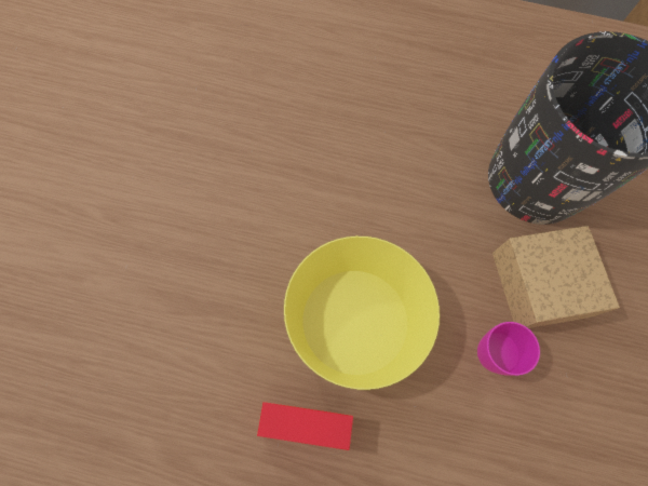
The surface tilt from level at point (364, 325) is 0°.
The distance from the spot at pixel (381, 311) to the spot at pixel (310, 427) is 14.5 cm.
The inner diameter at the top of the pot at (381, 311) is 14.4 cm.
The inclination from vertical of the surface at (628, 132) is 2°.
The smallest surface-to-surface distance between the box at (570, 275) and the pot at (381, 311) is 9.6 cm.
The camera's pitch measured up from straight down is 20°.
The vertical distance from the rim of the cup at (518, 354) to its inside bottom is 3.5 cm.
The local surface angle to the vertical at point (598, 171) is 0°.
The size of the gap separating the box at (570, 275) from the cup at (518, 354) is 0.9 cm.
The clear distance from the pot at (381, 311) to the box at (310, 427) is 2.6 cm.
